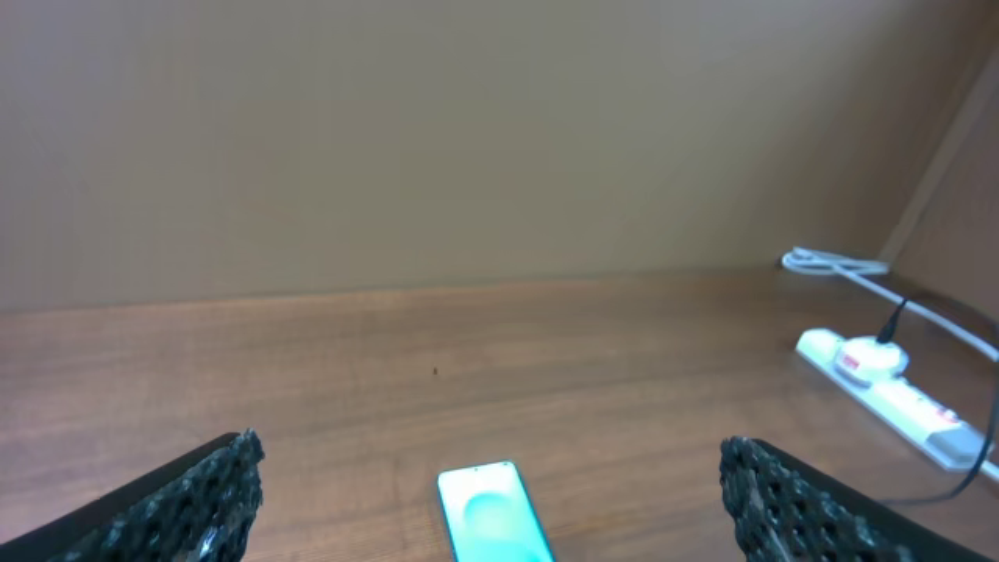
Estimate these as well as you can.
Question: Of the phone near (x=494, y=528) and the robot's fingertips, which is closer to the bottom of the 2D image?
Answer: the phone near (x=494, y=528)

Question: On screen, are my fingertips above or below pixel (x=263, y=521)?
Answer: above

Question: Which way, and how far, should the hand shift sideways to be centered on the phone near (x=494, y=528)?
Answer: 0.4 cm to the left

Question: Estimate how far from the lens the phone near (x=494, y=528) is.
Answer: 37.8 cm

